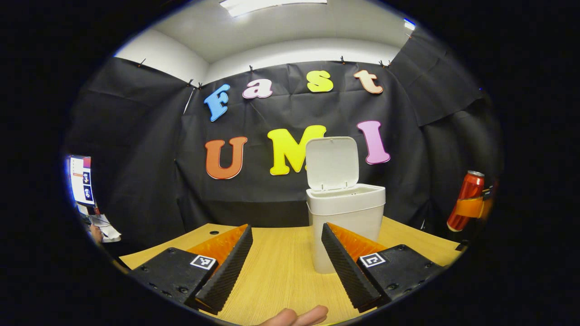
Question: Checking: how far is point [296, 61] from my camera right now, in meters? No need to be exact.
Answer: 0.92 meters.

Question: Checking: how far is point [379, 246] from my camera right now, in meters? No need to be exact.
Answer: 0.08 meters.

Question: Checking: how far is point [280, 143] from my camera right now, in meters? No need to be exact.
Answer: 0.81 meters.

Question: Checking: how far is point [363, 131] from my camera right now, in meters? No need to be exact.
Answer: 0.77 meters.

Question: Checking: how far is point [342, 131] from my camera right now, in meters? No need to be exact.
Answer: 0.81 meters.

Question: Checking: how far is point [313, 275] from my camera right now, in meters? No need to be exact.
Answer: 0.28 meters.

